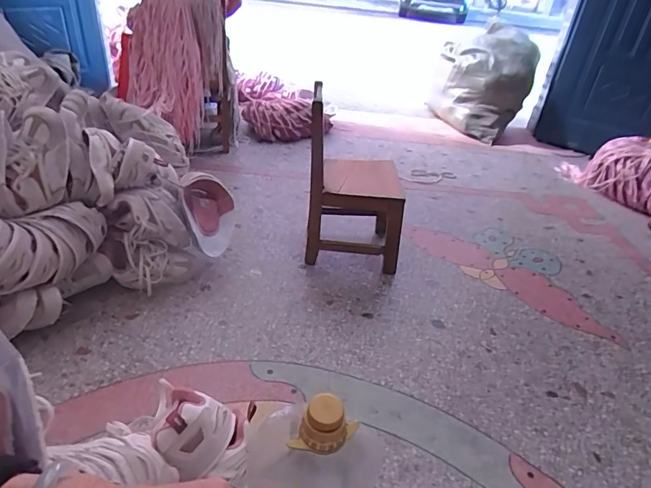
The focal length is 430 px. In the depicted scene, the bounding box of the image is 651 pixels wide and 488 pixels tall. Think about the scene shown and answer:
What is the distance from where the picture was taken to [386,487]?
2.512ft

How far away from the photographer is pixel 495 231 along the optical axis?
1.591 meters

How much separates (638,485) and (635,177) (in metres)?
1.447

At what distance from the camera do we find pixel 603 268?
1.440m

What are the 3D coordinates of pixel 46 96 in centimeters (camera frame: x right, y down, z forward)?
(-77.4, -40.8, 120.6)

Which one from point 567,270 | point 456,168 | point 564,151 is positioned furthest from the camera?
point 564,151

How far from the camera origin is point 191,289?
3.806ft

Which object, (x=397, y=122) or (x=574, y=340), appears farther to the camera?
(x=397, y=122)

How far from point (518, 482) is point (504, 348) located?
34.5cm

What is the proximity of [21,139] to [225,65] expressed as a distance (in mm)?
1044

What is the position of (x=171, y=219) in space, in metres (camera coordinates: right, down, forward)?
(-0.394, -0.064, 1.115)

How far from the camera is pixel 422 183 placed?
192.1 cm

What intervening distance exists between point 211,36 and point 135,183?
3.014ft

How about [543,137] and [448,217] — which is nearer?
[448,217]

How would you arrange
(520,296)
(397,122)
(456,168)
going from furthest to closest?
(397,122) > (456,168) > (520,296)

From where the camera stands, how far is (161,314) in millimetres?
1073

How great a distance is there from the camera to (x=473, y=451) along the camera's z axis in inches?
33.15

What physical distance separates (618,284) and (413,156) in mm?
1112

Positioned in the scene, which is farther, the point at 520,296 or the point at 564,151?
the point at 564,151

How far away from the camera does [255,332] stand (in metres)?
1.051

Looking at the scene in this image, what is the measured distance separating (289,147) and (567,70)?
145.8 cm

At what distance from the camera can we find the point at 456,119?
2508 millimetres

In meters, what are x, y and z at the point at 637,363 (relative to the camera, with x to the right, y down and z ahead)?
(0.776, 0.298, 1.081)
